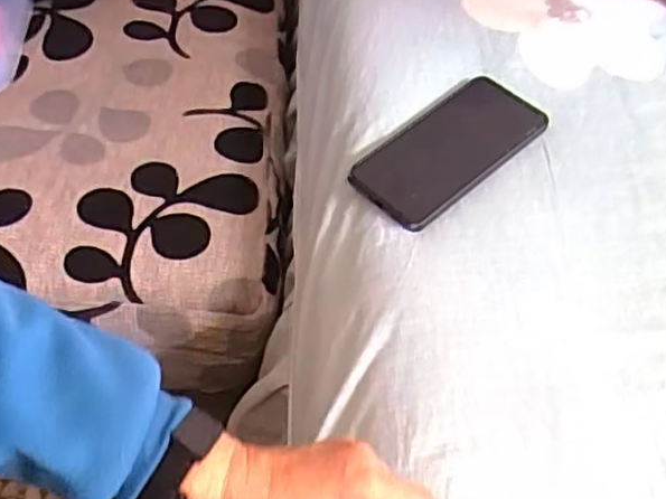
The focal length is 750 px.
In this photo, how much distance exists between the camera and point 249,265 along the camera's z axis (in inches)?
25.74

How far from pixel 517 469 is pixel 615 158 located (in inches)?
11.28

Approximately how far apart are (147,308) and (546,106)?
37.8 cm

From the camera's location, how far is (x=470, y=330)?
51.6 centimetres

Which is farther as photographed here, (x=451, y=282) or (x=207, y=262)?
(x=207, y=262)

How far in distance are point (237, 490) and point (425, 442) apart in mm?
134

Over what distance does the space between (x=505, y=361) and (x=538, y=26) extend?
1.183 ft

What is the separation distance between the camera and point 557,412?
48.5cm

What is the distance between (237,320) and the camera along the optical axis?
2.103 feet

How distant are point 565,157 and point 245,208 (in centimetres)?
28.2

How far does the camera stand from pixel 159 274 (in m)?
0.632

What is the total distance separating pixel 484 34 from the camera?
694 millimetres

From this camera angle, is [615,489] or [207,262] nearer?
[615,489]

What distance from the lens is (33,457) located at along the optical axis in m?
0.359

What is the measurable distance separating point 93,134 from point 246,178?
0.147 metres

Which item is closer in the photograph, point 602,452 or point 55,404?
point 55,404

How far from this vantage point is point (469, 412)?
1.582 feet

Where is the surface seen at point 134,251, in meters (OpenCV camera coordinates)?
(-0.167, 0.002, 0.637)

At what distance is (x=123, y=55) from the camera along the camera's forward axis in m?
0.789

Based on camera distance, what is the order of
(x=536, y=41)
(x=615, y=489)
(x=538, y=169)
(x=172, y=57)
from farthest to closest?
(x=172, y=57) → (x=536, y=41) → (x=538, y=169) → (x=615, y=489)

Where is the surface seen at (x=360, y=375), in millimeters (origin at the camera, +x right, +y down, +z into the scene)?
(19, 86, 505)

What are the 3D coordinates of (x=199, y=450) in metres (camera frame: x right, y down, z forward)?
(-0.069, 0.104, 0.384)

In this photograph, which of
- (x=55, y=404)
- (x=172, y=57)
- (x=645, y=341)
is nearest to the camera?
(x=55, y=404)
